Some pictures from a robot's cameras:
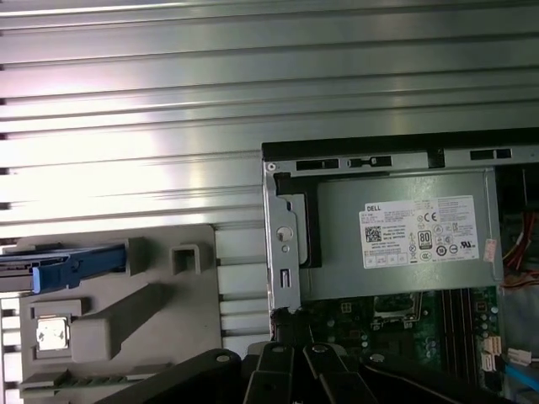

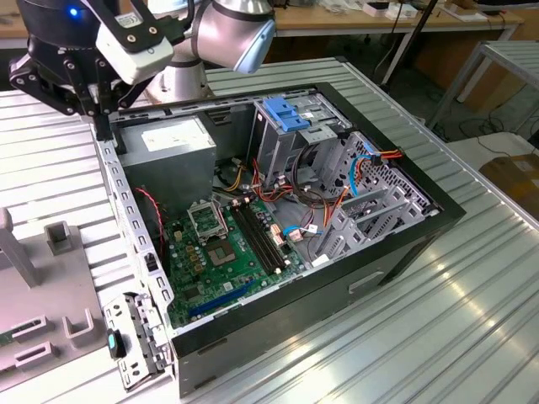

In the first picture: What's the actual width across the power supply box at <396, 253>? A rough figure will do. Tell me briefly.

Close to 3 in.

